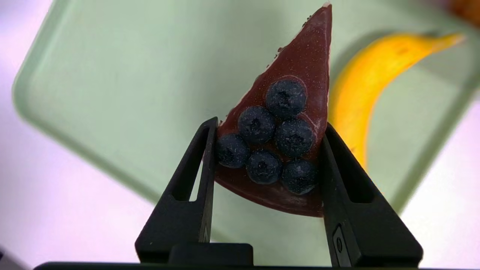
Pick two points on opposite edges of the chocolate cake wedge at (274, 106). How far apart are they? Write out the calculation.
Actual span: about 4.4 cm
Edge pixels: (236, 105), (326, 109)
Span in pixels = sqrt((326 - 236)^2 + (109 - 105)^2) = 90 px
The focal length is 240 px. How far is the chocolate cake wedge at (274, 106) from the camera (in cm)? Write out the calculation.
Distance from the camera = focal length * actual span / span in pixels = 240 * 4.4 / 90 = 11.7 cm
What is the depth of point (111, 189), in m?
0.247
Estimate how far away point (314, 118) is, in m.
0.114
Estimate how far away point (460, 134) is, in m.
0.209
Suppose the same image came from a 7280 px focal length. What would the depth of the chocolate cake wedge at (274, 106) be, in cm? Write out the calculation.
Distance from the camera = focal length * actual span / span in pixels = 7280 * 4.4 / 90 = 355.9 cm
